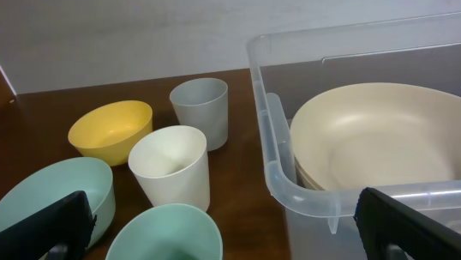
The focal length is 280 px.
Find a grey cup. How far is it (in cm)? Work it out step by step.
Position in the image: (196, 91)
Edge pixels: (176, 114), (227, 114)
Apparent size = 227 - 176 = 51 px
Physical size ≈ 6.7 cm
Distance from the camera = focal length × physical size / apparent size = 280 × 6.7 / 51 = 36.8 cm
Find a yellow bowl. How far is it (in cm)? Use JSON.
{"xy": [104, 134], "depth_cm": 44.4}
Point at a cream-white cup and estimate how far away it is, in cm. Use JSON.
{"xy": [168, 156], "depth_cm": 31.0}
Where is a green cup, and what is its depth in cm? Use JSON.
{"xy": [171, 233], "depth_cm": 21.5}
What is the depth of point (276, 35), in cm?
33.4
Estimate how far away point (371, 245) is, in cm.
8.7
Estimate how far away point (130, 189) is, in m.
0.345
